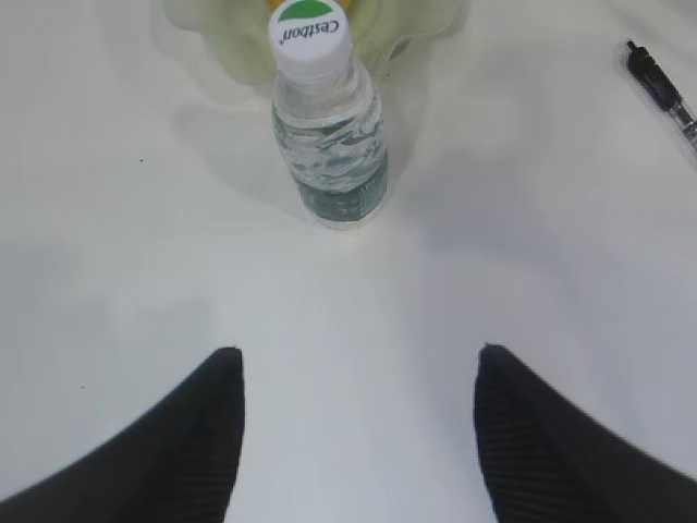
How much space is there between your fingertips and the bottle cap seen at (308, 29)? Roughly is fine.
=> 0.14 m
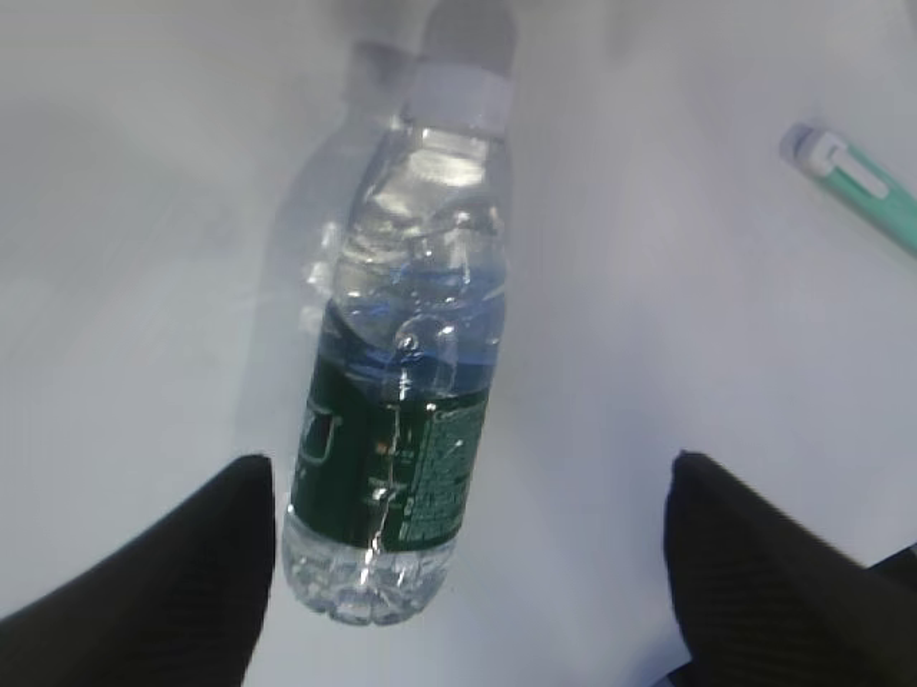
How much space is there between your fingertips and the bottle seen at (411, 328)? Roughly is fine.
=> 0.10 m
